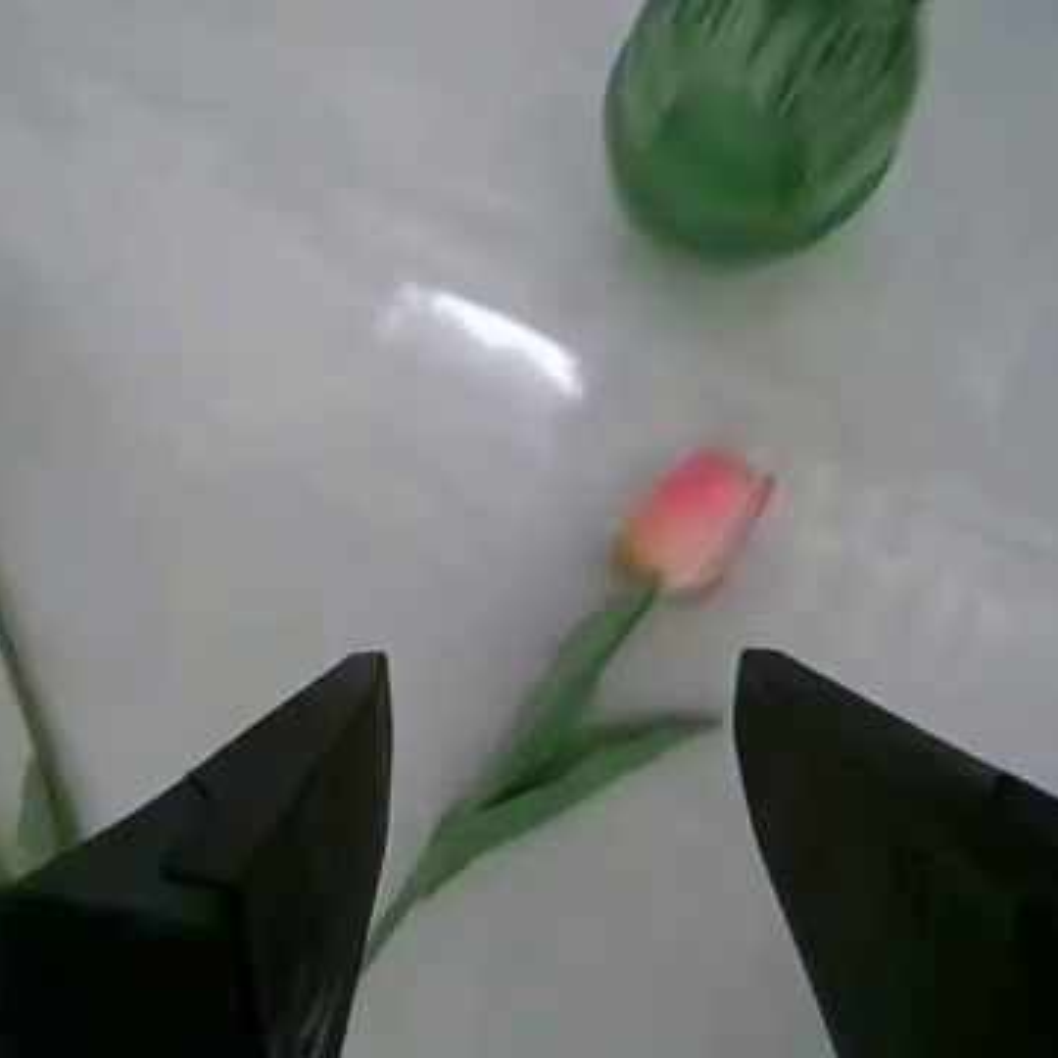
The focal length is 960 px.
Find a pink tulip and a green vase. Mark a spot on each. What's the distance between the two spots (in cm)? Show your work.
Pink tulip: at (683, 533), depth ~ 25.8 cm
Green vase: at (762, 86), depth ~ 19.8 cm
Gap across the image ~ 9.3 cm
Depth gap = 25.8 - 19.8 = 6.0 cm
Straight-line distance = sqrt(gap across the image**2 + depth gap**2) = sqrt(9.3**2 + 6.0**2) = 11.1 cm
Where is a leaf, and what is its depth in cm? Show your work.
Position in the image: (559, 695)
Edges: (488, 803), (638, 578)
Apparent size = sqrt((638 - 488)**2 + (803 - 578)**2) = 270 px
Real size ~ 8.1 cm
Distance from the camera = focal length * real size / apparent size = 960 * 8.1 / 270 = 28.8 cm
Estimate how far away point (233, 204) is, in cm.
30.5
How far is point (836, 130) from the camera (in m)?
0.20
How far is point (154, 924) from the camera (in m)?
0.04
